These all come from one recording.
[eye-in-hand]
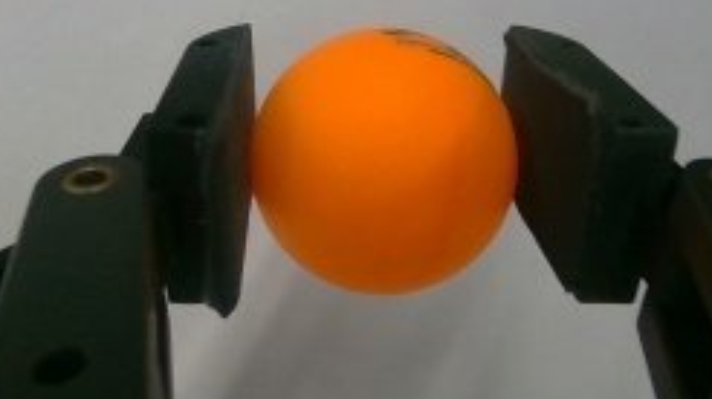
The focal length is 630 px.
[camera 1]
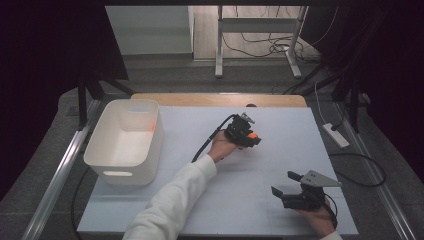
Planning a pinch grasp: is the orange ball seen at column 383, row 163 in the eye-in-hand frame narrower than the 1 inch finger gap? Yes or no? no
